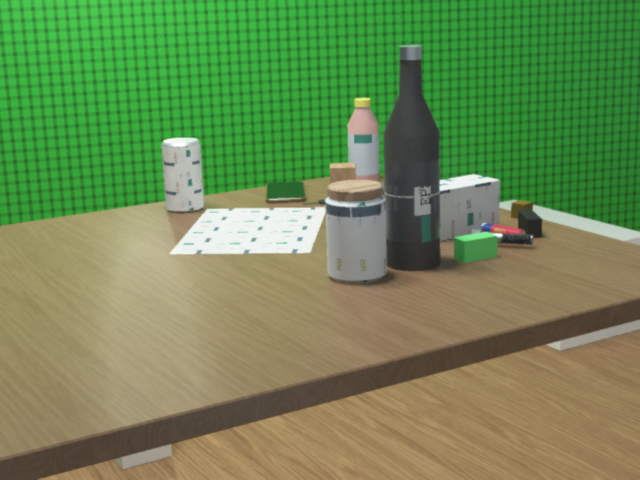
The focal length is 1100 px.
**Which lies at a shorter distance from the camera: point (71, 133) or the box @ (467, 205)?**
box @ (467, 205)

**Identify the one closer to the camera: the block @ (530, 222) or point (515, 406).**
block @ (530, 222)

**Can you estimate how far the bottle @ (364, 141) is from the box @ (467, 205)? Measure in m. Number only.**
0.45

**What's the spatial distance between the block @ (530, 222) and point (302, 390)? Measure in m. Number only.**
0.64

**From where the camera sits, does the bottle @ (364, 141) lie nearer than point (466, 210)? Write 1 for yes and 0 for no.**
0

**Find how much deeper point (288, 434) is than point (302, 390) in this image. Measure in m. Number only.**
1.96

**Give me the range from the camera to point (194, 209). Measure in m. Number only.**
1.90

